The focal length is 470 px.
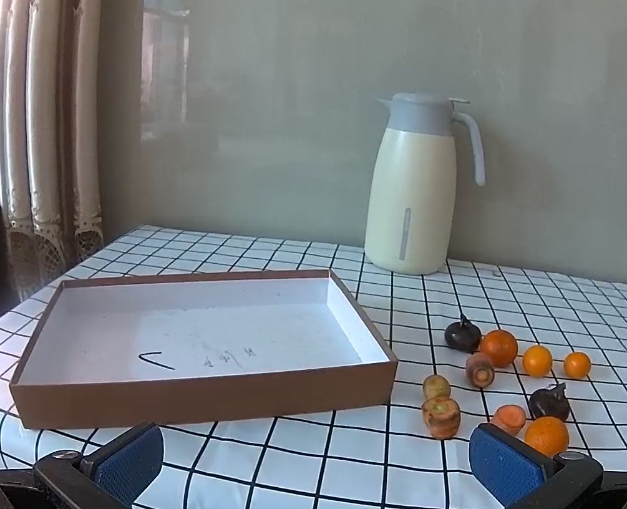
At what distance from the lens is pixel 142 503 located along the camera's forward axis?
29.5cm

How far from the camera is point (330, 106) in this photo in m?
0.769

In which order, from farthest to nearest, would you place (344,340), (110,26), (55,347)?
(110,26) → (344,340) → (55,347)

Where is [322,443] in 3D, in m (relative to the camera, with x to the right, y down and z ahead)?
(0.007, 0.149, 0.349)

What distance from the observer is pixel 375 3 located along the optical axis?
0.705 meters

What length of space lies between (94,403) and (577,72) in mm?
845

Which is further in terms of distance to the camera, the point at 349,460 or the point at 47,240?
the point at 47,240

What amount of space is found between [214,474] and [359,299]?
13.80 inches

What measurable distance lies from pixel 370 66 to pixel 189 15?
1.120 feet

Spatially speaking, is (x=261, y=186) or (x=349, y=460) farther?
(x=261, y=186)

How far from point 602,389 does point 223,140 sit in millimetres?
707

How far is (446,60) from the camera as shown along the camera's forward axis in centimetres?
71.4

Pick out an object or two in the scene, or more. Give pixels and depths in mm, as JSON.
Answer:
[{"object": "grey lid", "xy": [420, 114], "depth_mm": 643}, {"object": "cardboard tray", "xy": [194, 402], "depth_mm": 353}, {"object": "curtain", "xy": [50, 90], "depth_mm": 701}]

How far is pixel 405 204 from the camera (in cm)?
67.4

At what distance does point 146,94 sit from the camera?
0.807m

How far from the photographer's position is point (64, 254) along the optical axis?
79.7cm

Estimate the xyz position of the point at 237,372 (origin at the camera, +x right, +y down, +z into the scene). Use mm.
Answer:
(-73, 111, 431)

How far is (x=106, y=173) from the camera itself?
0.861 metres
